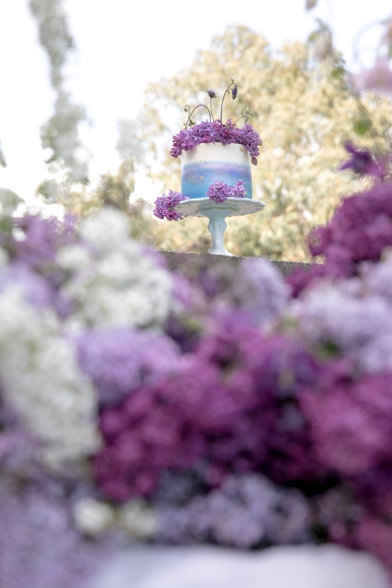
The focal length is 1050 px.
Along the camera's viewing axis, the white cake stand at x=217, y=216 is 2.755 m out.
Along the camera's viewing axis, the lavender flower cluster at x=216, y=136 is 2.613 m out.
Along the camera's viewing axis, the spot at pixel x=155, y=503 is 1.214 m out.
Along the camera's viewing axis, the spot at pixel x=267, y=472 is 1.228 m out.
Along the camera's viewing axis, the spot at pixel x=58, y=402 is 1.183 m out.
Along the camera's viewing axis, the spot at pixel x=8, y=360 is 1.188 m out.
